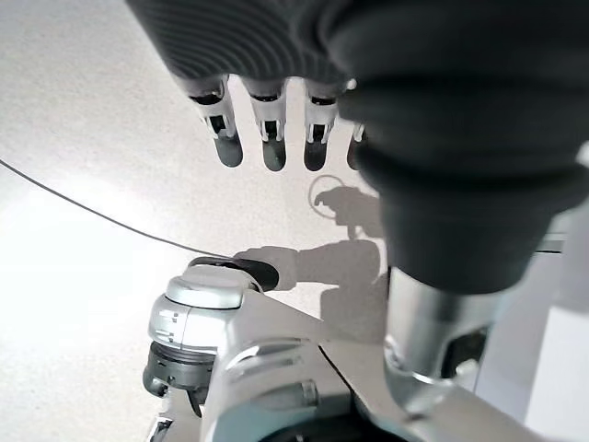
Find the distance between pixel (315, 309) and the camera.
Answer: Approx. 65.2 cm.
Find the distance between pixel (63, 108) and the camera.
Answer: Approx. 53.8 cm.
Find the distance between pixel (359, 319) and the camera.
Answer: Approx. 67.5 cm.
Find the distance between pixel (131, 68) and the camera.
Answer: Approx. 57.4 cm.
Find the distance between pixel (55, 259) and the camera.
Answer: Approx. 51.8 cm.
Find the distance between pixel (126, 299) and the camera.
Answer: Approx. 54.3 cm.
